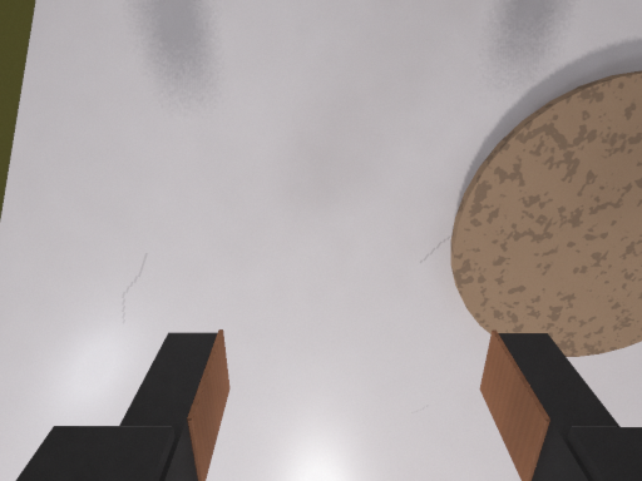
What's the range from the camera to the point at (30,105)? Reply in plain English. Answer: The image puts the point at (30,105) at a depth of 4.8 in.
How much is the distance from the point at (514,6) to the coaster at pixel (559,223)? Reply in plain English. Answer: The point at (514,6) and the coaster at pixel (559,223) are 2.7 in apart.
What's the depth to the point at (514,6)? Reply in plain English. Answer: The depth at the point at (514,6) is 4.5 in.
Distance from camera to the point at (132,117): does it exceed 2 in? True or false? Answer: true
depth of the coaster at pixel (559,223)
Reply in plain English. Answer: The camera's distance to the coaster at pixel (559,223) comes out to 5.5 in.
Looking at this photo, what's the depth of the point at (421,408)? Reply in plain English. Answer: Along the camera's viewing axis, the point at (421,408) is 7.1 in out.
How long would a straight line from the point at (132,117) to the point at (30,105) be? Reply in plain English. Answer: The segment joining the point at (132,117) and the point at (30,105) has a length of 1.1 in.
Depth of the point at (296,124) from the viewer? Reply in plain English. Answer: The point at (296,124) has a depth from the camera of 5.0 in.
